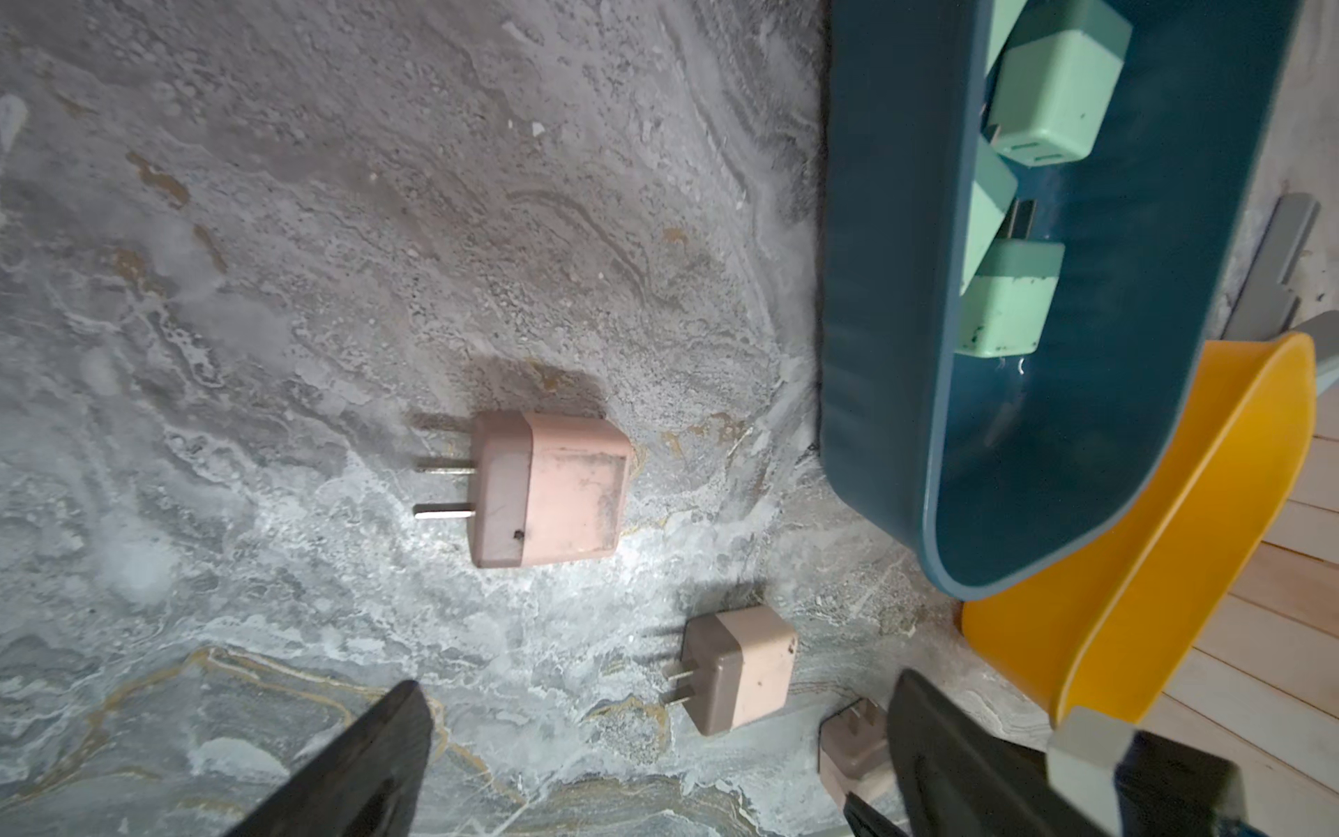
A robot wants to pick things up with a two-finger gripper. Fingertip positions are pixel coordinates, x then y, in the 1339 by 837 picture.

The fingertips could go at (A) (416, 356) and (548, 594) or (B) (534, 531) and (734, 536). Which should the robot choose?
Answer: A

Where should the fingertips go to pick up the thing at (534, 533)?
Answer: [[429, 473], [637, 476]]

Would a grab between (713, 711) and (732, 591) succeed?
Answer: Yes

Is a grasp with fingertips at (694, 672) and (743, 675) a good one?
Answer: No

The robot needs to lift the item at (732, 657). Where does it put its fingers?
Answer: [[660, 706], [789, 605]]

